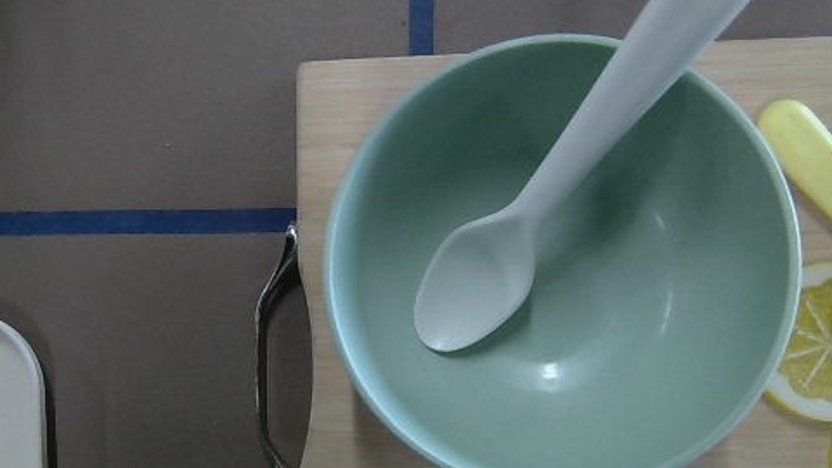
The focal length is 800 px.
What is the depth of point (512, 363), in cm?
28.5
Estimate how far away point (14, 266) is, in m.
0.340
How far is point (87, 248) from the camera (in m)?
0.337
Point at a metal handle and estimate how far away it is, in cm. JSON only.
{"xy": [285, 278], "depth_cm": 32.8}
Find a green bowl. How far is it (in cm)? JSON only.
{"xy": [650, 333], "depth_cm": 27.0}
